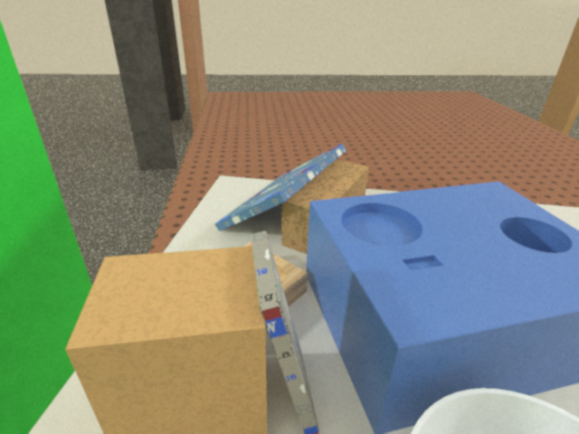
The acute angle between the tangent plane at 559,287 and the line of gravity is 90 degrees.
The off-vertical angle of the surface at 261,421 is 0 degrees.
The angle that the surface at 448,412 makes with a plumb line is 11 degrees.
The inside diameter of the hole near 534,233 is 3.5 centimetres.
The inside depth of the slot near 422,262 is 0.3 centimetres.
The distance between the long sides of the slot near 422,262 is 0.8 centimetres.
